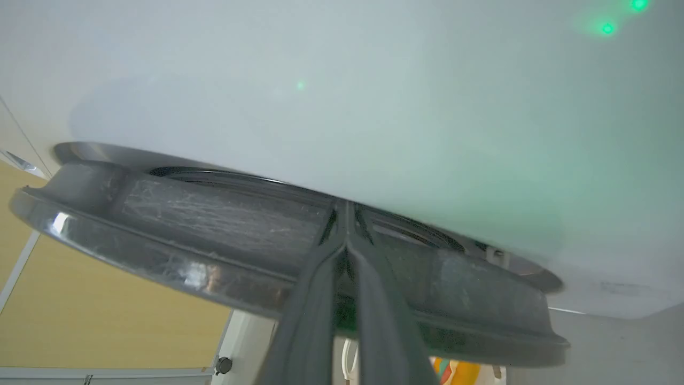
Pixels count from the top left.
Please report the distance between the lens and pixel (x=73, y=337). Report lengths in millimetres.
737

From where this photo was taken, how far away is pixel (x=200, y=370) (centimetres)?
105.2

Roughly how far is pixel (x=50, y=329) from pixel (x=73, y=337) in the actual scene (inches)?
2.6

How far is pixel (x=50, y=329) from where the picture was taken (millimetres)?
696

